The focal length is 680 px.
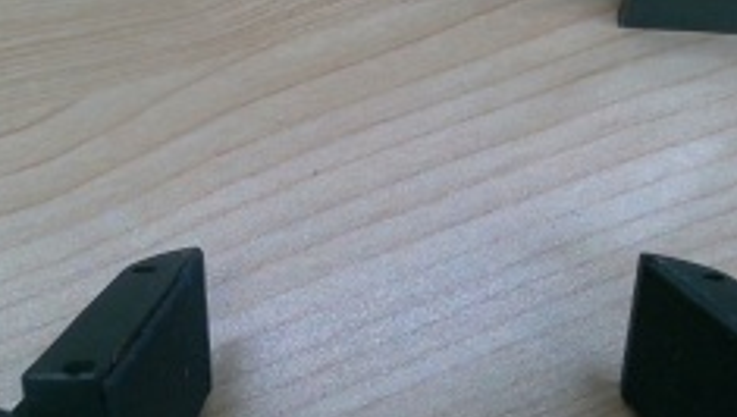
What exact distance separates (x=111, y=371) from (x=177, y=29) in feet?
0.333

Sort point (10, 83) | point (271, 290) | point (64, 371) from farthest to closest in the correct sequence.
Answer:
point (10, 83)
point (271, 290)
point (64, 371)

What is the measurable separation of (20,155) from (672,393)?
0.388ft

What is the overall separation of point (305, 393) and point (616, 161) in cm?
7.4

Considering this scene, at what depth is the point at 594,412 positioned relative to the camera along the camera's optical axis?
10.6 cm

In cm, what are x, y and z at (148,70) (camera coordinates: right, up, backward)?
(-4.5, 2.8, -14.2)

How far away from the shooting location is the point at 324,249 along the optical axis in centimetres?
12.0

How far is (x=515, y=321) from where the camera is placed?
0.114m

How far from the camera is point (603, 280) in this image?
0.388 ft

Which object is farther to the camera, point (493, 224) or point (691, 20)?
point (691, 20)

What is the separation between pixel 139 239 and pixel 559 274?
0.074 m

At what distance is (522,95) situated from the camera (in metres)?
0.141

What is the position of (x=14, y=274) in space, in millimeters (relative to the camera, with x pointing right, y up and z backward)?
(-61, -11, -115)

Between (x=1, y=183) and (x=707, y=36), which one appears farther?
(x=707, y=36)

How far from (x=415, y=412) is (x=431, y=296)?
0.021 meters

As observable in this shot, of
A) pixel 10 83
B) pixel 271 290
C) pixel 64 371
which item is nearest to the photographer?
pixel 64 371

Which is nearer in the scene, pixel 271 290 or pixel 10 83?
pixel 271 290

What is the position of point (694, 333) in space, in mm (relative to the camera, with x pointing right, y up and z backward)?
(35, -14, -74)

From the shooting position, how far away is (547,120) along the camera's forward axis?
13.7 cm

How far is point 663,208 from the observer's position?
0.127 meters

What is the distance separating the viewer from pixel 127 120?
0.134 m

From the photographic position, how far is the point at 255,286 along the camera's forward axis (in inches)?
4.56

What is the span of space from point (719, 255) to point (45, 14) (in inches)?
5.72
